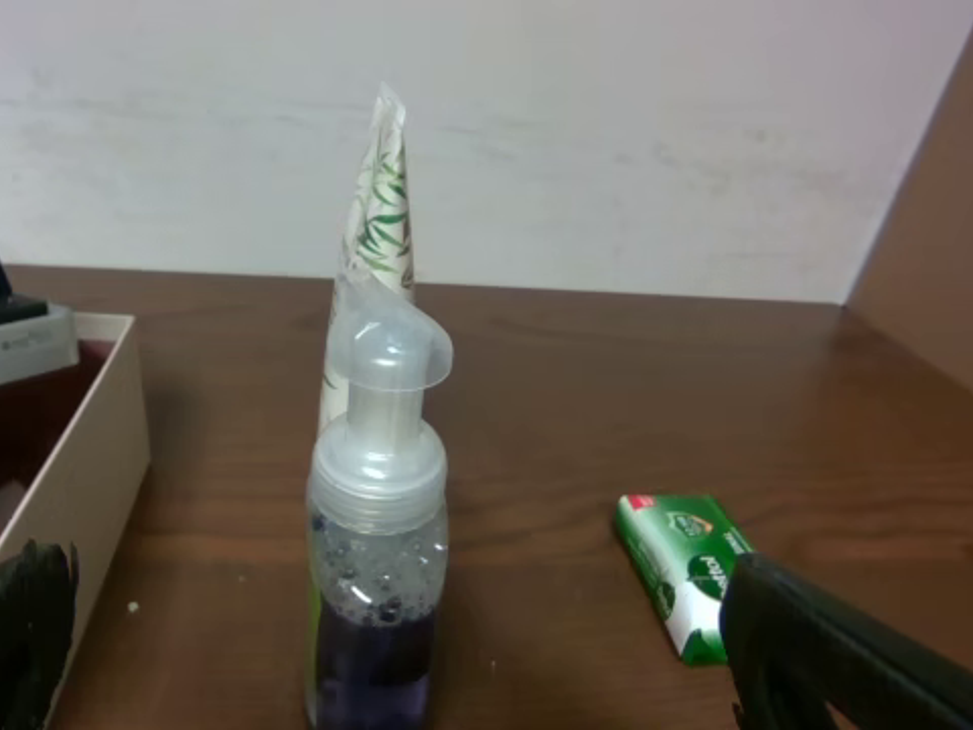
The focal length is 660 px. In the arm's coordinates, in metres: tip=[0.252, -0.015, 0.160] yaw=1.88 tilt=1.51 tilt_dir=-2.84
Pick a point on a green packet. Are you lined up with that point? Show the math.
Green packet: at (682, 538)
Going straight down, the gripper lands: below the image
Offset right in the image ≈ 0.145 m
Offset up in the image ≈ 0.173 m
Image right, in the arm's axes = (cos(yaw), sin(yaw)) = (cos(1.88), sin(1.88)) = (-0.304, 0.953)
Image up, in the arm's axes = (-sin(yaw), cos(yaw)) = (-0.953, -0.304)
Move = offset right × image right + offset up × image up = 0.145 × (-0.304, 0.953) + 0.173 × (-0.953, -0.304) = (-0.209, 0.086) m
Goal = tip + move = (0.252, -0.015) + (-0.209, 0.086) = (0.043, 0.071) m
Distance to move = √((-0.209)² + 0.086²) = 0.226 m
Lined up (within 0.02 m)? 0.226 ≥ 0.02, so no
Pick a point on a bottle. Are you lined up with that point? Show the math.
Bottle: at (376, 485)
Going straight down, the gripper lands: below the image
Offset right in the image ≈ -0.004 m
Offset up in the image ≈ 0.079 m
Image right, in the arm's axes = (cos(yaw), sin(yaw)) = (cos(1.88), sin(1.88)) = (-0.304, 0.953)
Image up, in the arm's axes = (-sin(yaw), cos(yaw)) = (-0.953, -0.304)
Move = offset right × image right + offset up × image up = -0.004 × (-0.304, 0.953) + 0.079 × (-0.953, -0.304) = (-0.074, -0.028) m
Goal = tip + move = (0.252, -0.015) + (-0.074, -0.028) = (0.178, -0.043) m
Distance to move = √((-0.074)² + (-0.028)²) = 0.079 m
Lined up (within 0.02 m)? 0.079 ≥ 0.02, so no
